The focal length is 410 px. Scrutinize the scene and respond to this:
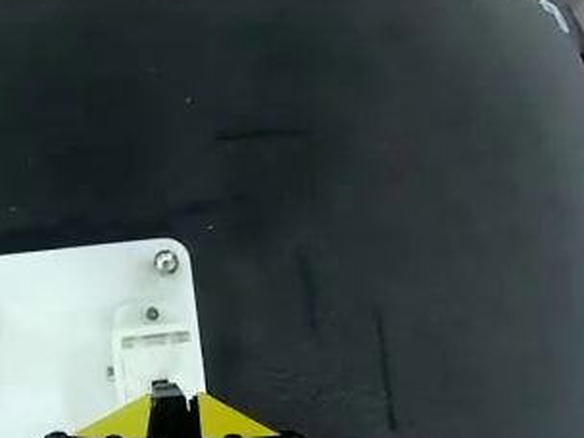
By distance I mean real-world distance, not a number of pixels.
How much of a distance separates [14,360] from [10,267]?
0.037m

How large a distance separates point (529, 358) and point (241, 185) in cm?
19.4

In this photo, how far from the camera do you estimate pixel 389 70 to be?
0.743 ft

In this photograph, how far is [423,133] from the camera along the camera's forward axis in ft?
0.720

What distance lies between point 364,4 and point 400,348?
0.208 m

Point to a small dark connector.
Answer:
(170, 402)

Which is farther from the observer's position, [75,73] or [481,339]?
[481,339]

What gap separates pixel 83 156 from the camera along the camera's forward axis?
158mm

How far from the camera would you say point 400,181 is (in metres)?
0.204

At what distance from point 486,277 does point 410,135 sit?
87mm

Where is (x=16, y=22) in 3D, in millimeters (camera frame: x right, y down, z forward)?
(-142, -115, 167)

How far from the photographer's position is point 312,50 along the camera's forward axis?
8.37 inches

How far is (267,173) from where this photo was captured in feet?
0.595

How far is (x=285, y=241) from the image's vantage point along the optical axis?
17.5 centimetres

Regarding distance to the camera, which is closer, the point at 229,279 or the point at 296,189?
the point at 229,279

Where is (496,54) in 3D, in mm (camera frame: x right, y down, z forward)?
(170, -130, 277)

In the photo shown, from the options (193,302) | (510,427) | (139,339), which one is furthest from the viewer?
(510,427)

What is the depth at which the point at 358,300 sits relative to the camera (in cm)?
17.7
